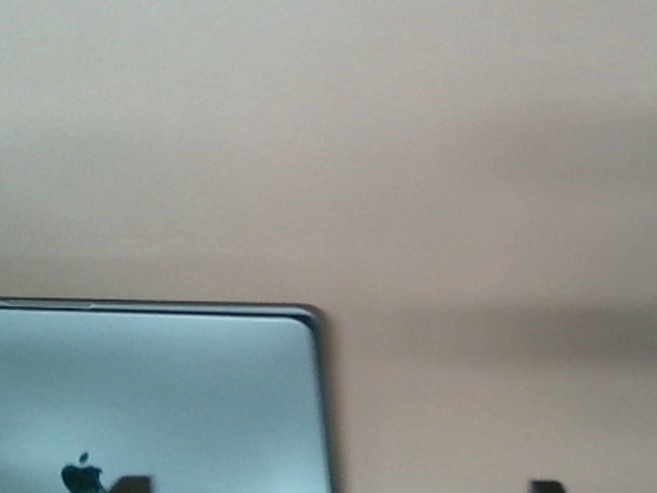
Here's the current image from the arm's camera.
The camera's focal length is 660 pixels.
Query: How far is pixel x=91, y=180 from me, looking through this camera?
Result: 13.8 inches.
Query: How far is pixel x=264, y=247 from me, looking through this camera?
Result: 13.2 inches.
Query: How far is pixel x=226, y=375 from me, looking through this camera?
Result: 13.9 inches.
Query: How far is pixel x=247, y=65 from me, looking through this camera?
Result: 12.3 inches.
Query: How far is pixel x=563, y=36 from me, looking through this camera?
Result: 10.7 inches.
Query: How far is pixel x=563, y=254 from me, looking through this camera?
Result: 11.7 inches.
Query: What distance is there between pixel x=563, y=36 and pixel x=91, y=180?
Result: 9.4 inches.
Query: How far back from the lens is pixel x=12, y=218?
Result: 14.5 inches.
